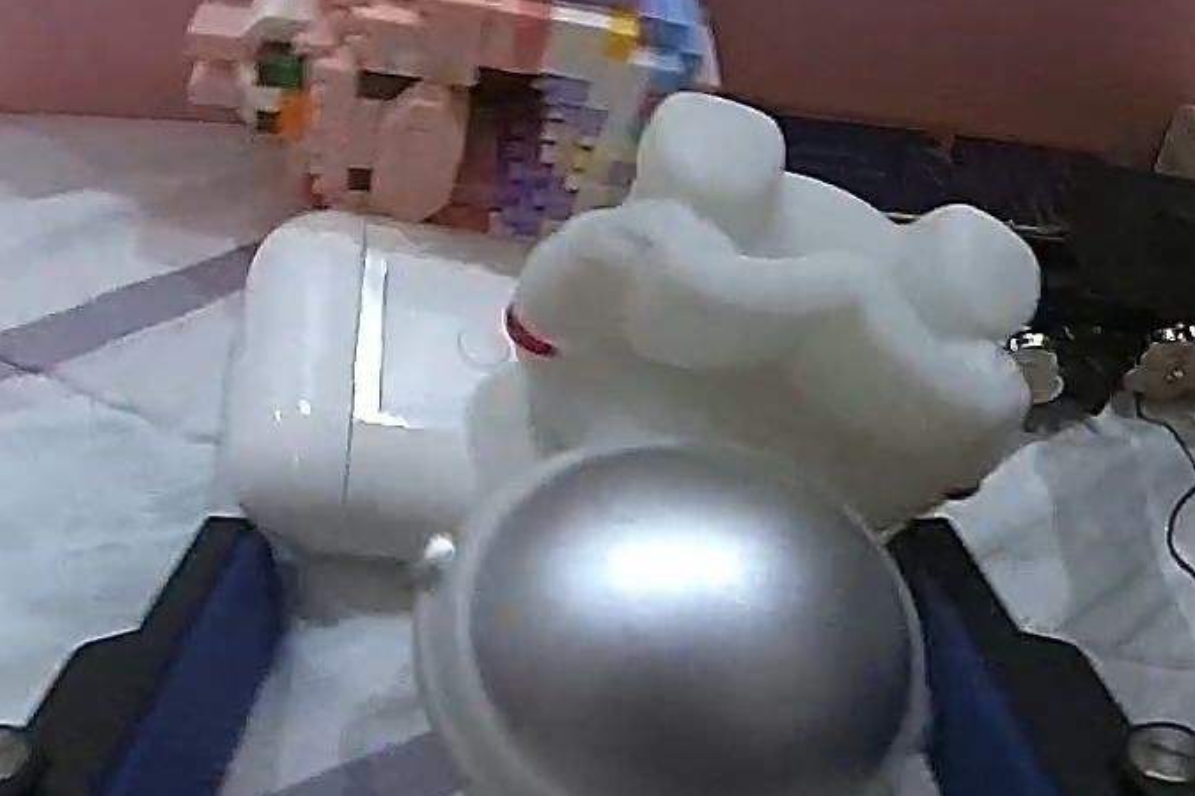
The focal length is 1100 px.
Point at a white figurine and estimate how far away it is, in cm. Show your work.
Position in the image: (773, 311)
Endpoints: (516, 282), (1015, 335)
Apparent size = √((1015 - 516)² + (335 - 282)²) = 502 px
Real size ≈ 4.7 cm
Depth = focal length · real size / apparent size = 1100 · 4.7 / 502 = 10.3 cm
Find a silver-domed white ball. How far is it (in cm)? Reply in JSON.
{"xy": [676, 683], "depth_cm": 8.5}
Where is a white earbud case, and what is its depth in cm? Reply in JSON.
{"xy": [357, 390], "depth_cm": 11.0}
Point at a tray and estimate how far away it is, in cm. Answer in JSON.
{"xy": [773, 9], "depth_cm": 14.4}
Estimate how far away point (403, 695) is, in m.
0.109
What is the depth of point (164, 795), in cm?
7.8
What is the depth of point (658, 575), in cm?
8.9
